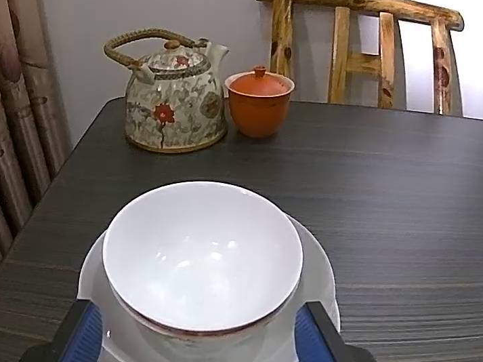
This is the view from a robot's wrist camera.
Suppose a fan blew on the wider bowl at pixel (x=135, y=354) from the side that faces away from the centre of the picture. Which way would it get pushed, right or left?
right
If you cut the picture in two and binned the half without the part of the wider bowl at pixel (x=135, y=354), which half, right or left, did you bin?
right
